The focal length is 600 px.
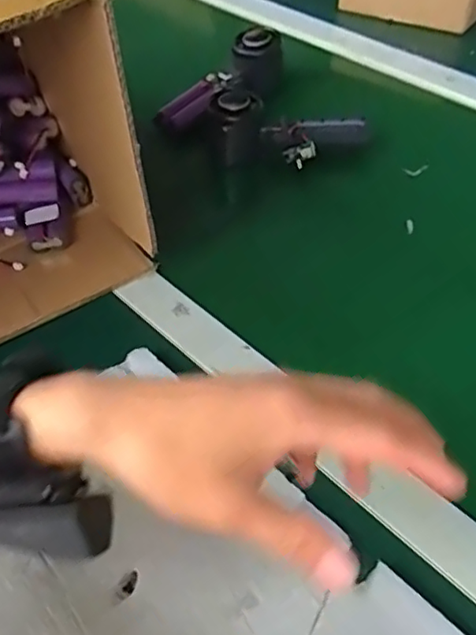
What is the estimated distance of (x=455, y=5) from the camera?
0.785 metres

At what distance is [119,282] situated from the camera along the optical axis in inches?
20.07

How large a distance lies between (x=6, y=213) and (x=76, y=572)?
33.7 centimetres

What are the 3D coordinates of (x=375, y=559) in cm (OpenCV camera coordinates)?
(8.0, 14.0, 34.0)

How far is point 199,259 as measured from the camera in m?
0.630

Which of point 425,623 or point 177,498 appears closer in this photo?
point 177,498

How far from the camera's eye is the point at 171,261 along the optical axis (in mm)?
631

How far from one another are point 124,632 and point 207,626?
0.153 feet

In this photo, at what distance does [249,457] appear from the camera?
234 millimetres

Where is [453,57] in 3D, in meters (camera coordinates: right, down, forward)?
(0.246, -0.295, 0.758)

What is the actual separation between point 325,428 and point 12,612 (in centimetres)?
22.0

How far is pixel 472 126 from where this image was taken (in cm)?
65.3

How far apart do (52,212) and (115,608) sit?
1.151 ft

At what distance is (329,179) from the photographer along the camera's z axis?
0.614 m

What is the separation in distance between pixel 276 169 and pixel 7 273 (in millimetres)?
280

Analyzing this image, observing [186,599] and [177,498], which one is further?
[186,599]

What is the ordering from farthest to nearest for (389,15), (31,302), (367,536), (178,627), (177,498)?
(389,15)
(31,302)
(367,536)
(178,627)
(177,498)

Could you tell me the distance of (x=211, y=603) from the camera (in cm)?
32.1

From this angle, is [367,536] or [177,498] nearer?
[177,498]

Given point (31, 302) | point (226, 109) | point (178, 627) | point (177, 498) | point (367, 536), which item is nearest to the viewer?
point (177, 498)

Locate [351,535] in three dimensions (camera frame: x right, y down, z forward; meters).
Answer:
(0.068, 0.130, 0.351)

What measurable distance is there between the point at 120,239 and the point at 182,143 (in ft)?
0.588

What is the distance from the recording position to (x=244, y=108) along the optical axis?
607 millimetres
